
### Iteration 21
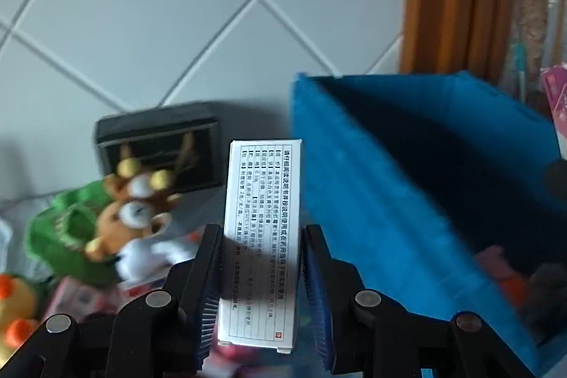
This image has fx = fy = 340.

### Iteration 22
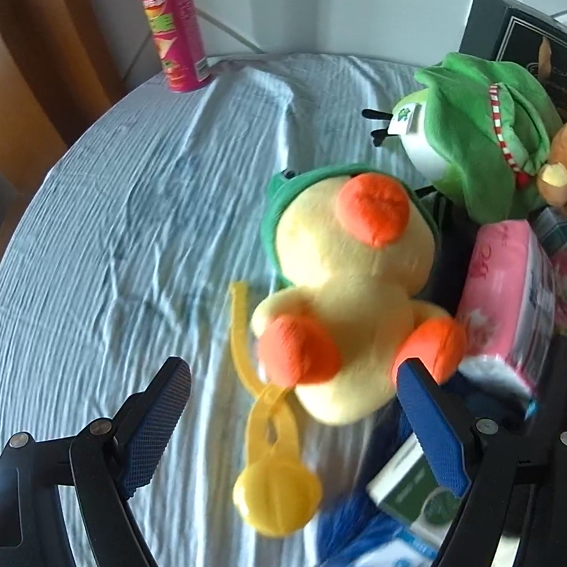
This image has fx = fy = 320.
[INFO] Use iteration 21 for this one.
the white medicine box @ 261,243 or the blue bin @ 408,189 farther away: The blue bin.
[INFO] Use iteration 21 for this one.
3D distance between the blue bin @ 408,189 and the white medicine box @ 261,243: 23 cm.
